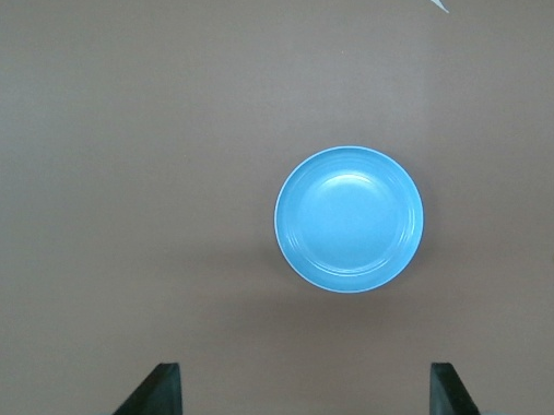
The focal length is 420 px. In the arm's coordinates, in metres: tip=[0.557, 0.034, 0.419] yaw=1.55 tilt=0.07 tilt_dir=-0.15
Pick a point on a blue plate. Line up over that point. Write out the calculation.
Blue plate: pixel (348, 213)
Going straight down, the gripper lands at: (328, 210)
Gap right in the picture ~ 0.026 m
Gap up in the picture ~ -0.004 m
Picture right, in the arm's axes = (cos(yaw), sin(yaw)) = (cos(1.55), sin(1.55)) = (0.021, 1.000)
Picture up, in the arm's axes = (-sin(yaw), cos(yaw)) = (-1.000, 0.021)
Move = gap right * picture right + gap up * picture up = 0.026 * (0.021, 1.000) + (-0.004) * (-1.000, 0.021) = (0.005, 0.026) m
Target = tip + move = (0.557, 0.034) + (0.005, 0.026) = (0.562, 0.060) m
Distance to move = sqrt(0.005**2 + 0.026**2) = 0.026 m
Lined up before moving (within 0.02 m)? 0.026 >= 0.02, so no
